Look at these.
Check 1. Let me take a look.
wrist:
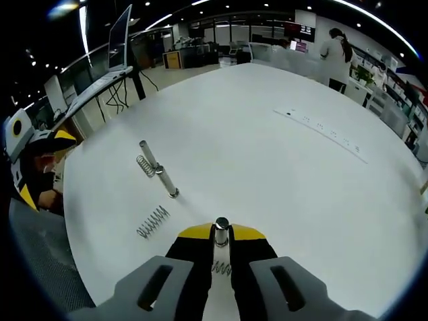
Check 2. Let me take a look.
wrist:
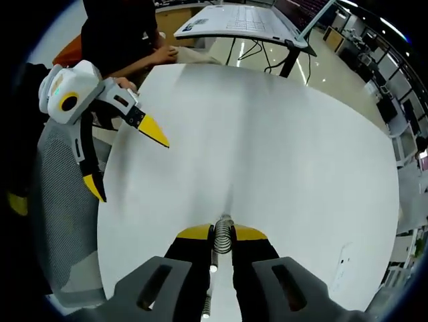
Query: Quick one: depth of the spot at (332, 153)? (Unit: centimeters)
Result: about 26.3 cm
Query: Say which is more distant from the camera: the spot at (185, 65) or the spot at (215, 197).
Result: the spot at (185, 65)
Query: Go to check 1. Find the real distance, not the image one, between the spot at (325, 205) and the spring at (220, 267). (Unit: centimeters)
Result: about 17.5 cm
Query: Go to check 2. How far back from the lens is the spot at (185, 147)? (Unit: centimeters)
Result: about 25.2 cm
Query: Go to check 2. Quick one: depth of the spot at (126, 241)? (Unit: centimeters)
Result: about 19.6 cm
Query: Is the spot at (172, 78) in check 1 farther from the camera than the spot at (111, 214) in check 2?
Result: yep
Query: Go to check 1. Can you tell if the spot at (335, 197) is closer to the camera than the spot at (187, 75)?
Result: yep
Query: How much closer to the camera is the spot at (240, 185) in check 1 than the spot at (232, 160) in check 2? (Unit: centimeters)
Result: 4.5 cm
